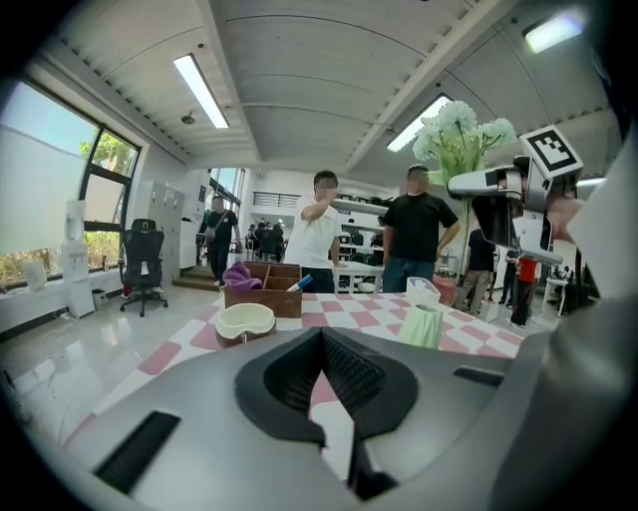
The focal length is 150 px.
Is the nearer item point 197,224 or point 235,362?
point 235,362

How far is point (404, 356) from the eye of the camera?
0.199ft

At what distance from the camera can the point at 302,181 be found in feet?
15.259

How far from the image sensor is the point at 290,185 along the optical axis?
4656 mm

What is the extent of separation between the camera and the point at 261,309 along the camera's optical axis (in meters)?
0.251

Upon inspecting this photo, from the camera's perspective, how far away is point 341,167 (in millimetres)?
3077

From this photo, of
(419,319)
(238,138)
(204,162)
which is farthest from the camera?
(204,162)

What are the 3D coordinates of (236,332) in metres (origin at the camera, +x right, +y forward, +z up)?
(-0.110, 0.175, -0.105)

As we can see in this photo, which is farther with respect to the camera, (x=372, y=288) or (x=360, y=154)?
(x=360, y=154)

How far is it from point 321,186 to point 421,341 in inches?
49.12

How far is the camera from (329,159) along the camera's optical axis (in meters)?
2.958

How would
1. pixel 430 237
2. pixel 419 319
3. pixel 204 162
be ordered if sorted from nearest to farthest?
pixel 419 319
pixel 430 237
pixel 204 162

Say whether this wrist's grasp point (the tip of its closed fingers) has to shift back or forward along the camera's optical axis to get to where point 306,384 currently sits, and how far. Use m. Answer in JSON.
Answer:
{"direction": "back", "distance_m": 0.028}

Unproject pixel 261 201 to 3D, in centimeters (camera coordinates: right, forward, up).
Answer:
(-190.6, 470.2, 180.7)

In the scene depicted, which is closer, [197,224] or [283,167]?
[283,167]

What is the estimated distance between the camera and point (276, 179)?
462.8 cm

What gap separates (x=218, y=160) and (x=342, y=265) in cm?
347.6

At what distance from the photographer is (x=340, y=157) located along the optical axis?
2842mm

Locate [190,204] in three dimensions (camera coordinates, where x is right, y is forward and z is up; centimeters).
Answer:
(-314.5, 294.7, 125.6)

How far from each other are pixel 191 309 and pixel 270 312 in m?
2.139

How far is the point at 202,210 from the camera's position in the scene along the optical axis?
3.480m

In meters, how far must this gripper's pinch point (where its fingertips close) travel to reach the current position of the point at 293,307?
0.266

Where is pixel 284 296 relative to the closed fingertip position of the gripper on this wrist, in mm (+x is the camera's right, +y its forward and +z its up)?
(-89, 238, -47)

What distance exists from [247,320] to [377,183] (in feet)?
12.711

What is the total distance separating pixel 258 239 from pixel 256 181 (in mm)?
2399

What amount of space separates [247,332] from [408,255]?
3.745 feet

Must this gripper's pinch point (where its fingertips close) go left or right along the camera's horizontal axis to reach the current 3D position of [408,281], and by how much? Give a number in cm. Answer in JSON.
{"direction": "right", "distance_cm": 33.3}
